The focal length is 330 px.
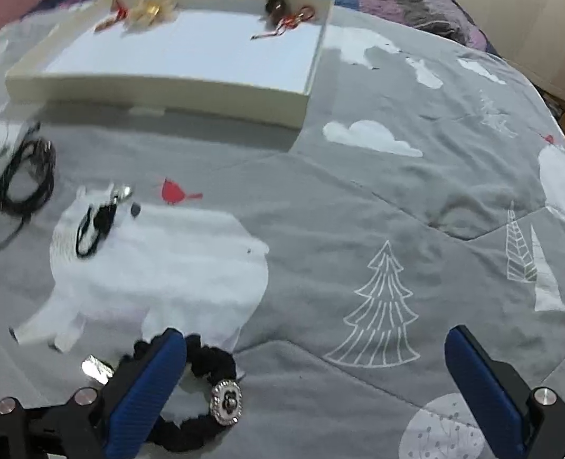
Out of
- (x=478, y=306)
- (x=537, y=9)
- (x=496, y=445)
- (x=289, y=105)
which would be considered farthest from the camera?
(x=537, y=9)

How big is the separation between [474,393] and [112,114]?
11.85 inches

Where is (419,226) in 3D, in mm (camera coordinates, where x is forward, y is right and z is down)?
(208, 93, -2)

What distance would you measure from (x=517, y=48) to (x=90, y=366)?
2.86 meters

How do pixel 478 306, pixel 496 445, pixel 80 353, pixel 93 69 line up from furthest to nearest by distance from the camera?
pixel 93 69, pixel 478 306, pixel 80 353, pixel 496 445

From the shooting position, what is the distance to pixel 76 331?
15.2cm

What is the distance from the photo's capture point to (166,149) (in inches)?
8.80

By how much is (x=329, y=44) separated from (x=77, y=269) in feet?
1.09

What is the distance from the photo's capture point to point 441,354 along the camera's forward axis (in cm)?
16.3

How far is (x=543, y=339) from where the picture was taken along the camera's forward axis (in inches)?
6.61

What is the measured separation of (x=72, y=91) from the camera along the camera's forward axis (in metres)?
0.23

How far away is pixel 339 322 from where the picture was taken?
17.0cm

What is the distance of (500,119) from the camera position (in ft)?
0.96

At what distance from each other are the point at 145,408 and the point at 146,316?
9.2 cm

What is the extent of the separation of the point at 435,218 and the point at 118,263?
21.2cm

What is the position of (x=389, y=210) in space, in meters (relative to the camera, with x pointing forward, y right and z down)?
(0.212, 0.072, -0.013)

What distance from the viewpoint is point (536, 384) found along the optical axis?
0.15 m

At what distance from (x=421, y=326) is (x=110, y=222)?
0.653 ft

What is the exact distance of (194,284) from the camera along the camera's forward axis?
0.17 m

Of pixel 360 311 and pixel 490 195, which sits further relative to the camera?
pixel 490 195

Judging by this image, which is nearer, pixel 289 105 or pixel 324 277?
pixel 324 277

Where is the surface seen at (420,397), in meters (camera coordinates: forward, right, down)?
(0.150, 0.074, 0.093)
